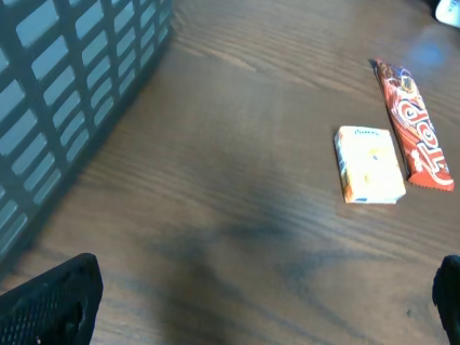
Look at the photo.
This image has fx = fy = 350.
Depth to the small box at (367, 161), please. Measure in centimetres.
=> 33.4 cm.
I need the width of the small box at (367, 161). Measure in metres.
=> 0.058 m.
